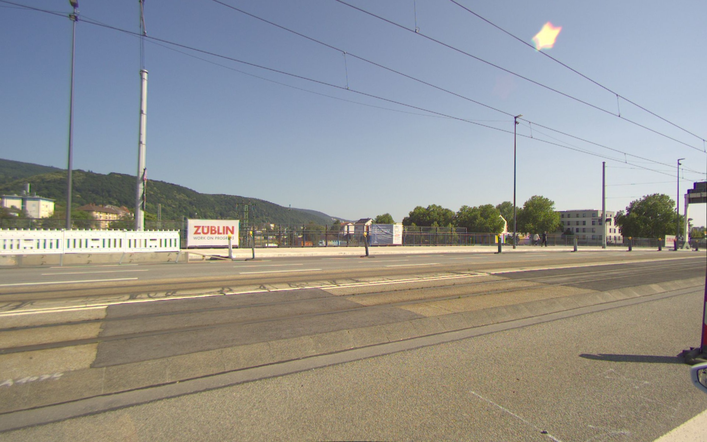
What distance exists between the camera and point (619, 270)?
11.2 m

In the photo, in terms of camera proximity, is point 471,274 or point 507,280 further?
point 471,274

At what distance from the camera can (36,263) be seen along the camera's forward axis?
14440mm

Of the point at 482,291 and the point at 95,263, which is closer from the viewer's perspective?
the point at 482,291

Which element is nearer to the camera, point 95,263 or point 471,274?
point 471,274

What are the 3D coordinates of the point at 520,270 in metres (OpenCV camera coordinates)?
(4.85, 1.34, 10.71)

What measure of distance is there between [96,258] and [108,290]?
34.8ft

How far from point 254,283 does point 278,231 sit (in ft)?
67.1

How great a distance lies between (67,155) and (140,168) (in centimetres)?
315

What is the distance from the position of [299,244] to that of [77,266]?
1622 cm

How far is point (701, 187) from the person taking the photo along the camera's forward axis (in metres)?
51.3

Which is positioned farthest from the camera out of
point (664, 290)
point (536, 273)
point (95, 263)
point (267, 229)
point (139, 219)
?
point (267, 229)

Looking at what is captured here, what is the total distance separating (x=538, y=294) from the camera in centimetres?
698

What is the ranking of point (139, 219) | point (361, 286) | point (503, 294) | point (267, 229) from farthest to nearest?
1. point (267, 229)
2. point (139, 219)
3. point (361, 286)
4. point (503, 294)

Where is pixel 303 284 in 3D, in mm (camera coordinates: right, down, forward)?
(-1120, 1234, 7664)

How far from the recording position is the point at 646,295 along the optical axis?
26.0 feet

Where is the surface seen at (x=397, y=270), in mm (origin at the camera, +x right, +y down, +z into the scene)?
(1200, 1313, 10592)

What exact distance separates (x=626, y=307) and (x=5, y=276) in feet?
50.2

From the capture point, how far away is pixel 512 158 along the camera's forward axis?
35.0 metres

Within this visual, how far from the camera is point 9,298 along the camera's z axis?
6.17 meters

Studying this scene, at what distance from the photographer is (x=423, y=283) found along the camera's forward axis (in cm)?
825

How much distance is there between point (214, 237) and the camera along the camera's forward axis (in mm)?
25510

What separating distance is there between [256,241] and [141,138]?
34.0 ft
